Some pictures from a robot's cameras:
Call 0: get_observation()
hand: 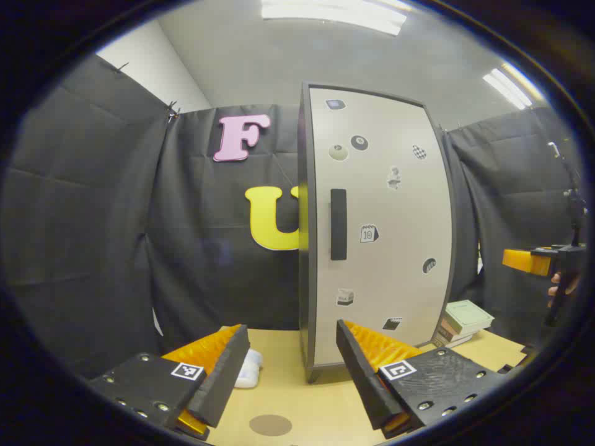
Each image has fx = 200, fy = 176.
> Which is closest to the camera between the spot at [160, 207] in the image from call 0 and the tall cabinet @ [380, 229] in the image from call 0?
the tall cabinet @ [380, 229] in the image from call 0
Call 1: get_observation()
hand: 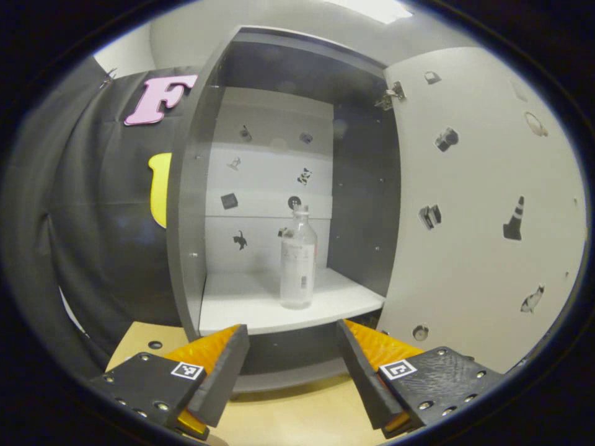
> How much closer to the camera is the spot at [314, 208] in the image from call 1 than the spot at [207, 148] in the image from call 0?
0.301m
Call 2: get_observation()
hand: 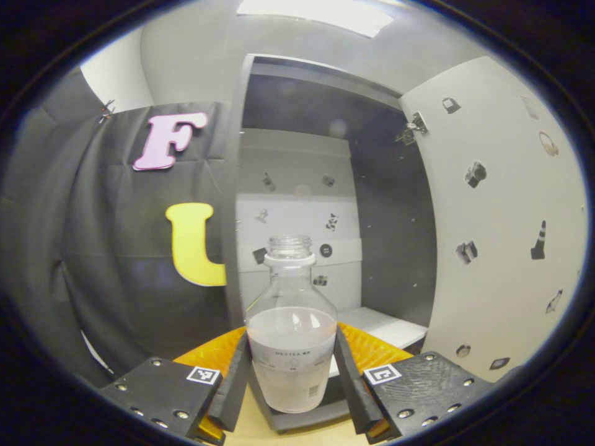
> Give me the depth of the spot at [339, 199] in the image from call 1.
about 0.546m
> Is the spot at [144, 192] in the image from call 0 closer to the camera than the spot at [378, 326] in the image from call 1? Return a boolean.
false
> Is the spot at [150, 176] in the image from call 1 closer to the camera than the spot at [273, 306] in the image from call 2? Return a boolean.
false
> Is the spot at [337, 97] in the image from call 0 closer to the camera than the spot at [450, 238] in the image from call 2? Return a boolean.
false
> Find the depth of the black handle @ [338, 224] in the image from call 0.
about 0.367m
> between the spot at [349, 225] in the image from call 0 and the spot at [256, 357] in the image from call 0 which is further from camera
the spot at [256, 357] in the image from call 0
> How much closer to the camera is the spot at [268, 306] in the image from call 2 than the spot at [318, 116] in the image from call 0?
0.294m
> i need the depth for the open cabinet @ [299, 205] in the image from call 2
about 0.530m
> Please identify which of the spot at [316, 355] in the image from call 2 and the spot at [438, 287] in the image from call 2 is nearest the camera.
the spot at [316, 355] in the image from call 2
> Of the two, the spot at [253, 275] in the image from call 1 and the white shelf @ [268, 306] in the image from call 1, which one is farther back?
the spot at [253, 275] in the image from call 1
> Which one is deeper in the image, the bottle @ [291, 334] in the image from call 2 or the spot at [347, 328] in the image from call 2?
the spot at [347, 328] in the image from call 2
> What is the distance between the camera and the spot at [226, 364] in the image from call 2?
about 0.077m
